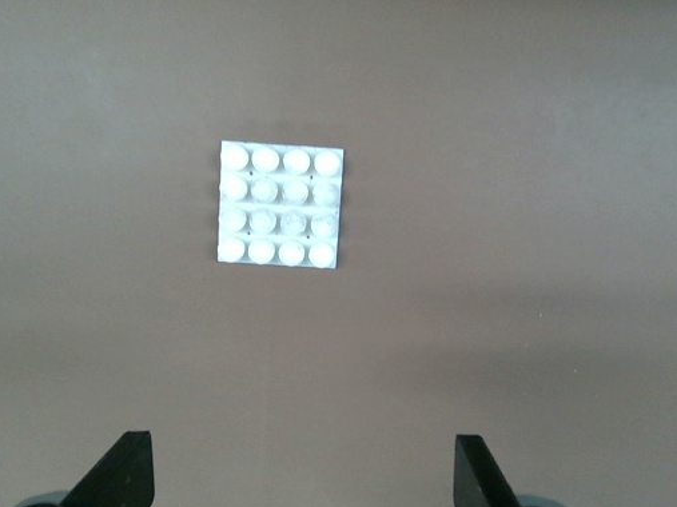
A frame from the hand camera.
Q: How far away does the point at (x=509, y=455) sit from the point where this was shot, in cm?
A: Somewhere near 59.2 cm.
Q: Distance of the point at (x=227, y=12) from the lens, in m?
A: Somewhere near 0.523 m.
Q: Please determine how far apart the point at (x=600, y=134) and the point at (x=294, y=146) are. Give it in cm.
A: I get 32.4 cm.
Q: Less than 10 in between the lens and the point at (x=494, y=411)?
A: no
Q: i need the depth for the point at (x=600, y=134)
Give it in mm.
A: That's 544 mm.
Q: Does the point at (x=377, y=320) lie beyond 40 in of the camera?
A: no
